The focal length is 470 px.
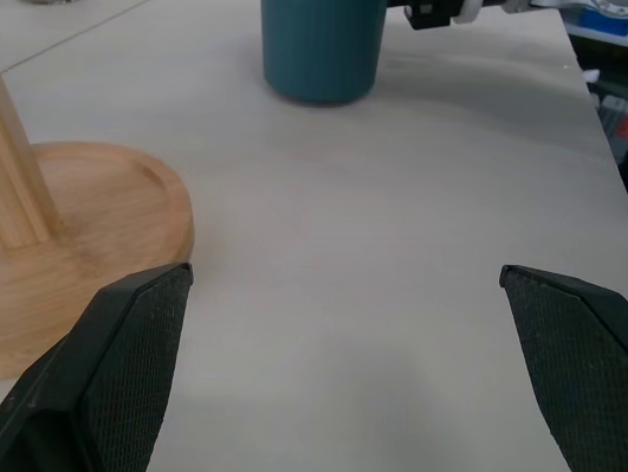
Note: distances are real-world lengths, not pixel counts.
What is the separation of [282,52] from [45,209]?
6.50 inches

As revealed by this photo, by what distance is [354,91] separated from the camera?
0.292 m

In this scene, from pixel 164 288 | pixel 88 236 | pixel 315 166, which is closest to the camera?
pixel 164 288

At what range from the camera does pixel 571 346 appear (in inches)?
3.03

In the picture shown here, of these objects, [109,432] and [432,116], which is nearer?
[109,432]

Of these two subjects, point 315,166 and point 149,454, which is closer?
point 149,454

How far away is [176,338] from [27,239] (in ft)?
0.379

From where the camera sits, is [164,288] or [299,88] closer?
[164,288]

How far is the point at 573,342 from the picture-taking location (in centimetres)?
7.7

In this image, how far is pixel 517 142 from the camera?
0.271 metres

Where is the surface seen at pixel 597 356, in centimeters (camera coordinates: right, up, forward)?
(4.3, -1.8, 7.0)

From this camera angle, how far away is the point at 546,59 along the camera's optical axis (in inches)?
14.62

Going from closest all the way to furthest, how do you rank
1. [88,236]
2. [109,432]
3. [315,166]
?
[109,432], [88,236], [315,166]

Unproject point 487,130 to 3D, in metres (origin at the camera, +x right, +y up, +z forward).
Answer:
(0.103, 0.063, 0.278)

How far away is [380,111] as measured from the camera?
0.287 meters

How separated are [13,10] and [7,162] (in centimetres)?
35.3

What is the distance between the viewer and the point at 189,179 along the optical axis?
0.761 feet

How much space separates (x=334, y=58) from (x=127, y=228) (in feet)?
0.519

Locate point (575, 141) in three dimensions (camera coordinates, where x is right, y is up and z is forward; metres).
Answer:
(0.155, 0.056, 0.276)

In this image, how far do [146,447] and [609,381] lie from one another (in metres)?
0.072

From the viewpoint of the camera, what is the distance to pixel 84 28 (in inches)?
14.93

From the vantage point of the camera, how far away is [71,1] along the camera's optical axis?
1.405 feet

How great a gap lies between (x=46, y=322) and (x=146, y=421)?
99mm
